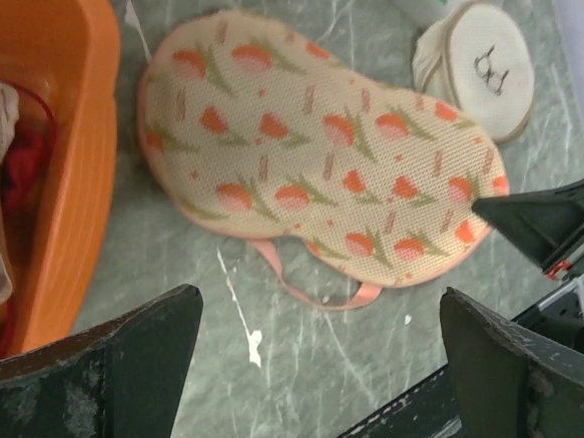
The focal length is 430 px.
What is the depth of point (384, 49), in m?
0.48
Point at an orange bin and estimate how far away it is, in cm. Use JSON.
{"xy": [41, 45], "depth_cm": 26.8}
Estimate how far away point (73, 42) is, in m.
0.25
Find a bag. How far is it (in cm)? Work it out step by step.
Position in the image: (301, 150)
Edges: (139, 86), (472, 249)
Size in the image = √((472 − 139)² + (249 − 86)²) = 371 px
True size ≈ 32.0 cm
Depth = focal length × true size ÷ size in the image = 430 × 32.0 ÷ 371 = 37.1 cm
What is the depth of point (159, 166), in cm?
33.5
